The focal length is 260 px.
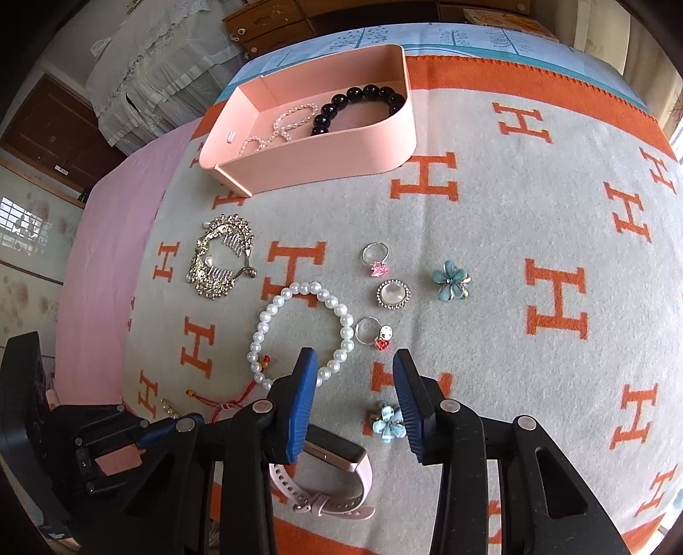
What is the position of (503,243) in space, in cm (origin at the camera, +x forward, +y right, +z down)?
(13.9, 9.2, -3.1)

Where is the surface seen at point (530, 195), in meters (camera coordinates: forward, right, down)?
(0.138, 0.120, -0.067)

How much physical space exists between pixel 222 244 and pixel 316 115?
0.497 ft

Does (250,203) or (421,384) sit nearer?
(421,384)

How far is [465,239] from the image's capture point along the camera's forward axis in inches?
5.78

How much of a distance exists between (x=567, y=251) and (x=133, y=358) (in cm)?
43.3

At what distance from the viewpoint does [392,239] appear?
161mm

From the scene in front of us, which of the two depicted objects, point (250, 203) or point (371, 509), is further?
point (250, 203)

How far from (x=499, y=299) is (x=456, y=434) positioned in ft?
0.311

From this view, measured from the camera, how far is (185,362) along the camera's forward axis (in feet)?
0.644

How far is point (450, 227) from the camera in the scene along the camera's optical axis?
0.496ft

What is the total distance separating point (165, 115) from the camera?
3.169 feet

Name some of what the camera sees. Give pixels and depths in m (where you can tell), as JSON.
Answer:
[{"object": "pearl bracelet", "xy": [299, 333]}, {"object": "bed blanket", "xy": [491, 239], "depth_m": 0.142}, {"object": "pink box", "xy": [325, 167], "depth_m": 0.170}]

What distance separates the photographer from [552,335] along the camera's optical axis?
0.119 metres

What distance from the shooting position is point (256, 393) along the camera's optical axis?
16.8 centimetres

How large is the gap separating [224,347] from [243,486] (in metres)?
0.156

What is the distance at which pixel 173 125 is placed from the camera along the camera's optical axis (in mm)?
1058
